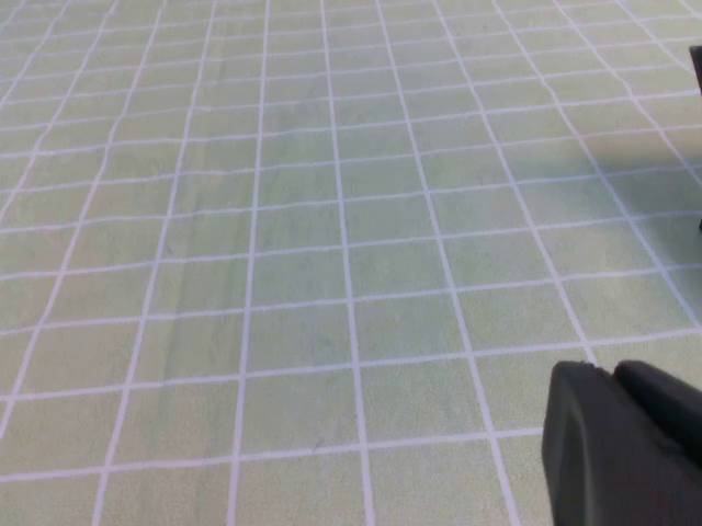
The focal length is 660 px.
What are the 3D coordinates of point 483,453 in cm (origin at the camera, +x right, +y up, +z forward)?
(5.1, -6.8, 24.8)

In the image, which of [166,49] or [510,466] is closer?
[510,466]

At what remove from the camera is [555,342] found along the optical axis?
28.6 centimetres

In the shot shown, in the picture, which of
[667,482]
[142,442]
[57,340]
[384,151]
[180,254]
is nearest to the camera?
[667,482]

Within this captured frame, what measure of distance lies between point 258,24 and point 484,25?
196mm

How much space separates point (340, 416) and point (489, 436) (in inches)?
2.30

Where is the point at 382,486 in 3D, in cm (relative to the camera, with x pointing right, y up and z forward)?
(1.3, -7.8, 24.1)

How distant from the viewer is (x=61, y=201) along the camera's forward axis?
0.40m

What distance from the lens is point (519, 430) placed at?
255 millimetres

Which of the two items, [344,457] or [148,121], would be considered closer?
[344,457]

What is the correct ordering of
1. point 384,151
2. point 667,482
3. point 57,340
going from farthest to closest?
1. point 384,151
2. point 57,340
3. point 667,482

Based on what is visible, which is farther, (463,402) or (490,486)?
(463,402)

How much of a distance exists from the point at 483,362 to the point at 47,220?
260 mm

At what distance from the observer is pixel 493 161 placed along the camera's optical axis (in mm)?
397

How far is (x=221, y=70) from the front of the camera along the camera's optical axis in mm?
520

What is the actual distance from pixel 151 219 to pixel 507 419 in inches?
8.93

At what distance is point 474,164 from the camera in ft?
1.30

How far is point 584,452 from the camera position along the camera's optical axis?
0.09m

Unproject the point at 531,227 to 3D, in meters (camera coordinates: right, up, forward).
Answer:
(0.096, 0.023, 0.347)

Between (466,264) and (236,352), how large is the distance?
120 millimetres

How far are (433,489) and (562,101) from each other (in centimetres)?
30.6

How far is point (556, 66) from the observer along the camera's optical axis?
487 millimetres

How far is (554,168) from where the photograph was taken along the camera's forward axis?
387mm
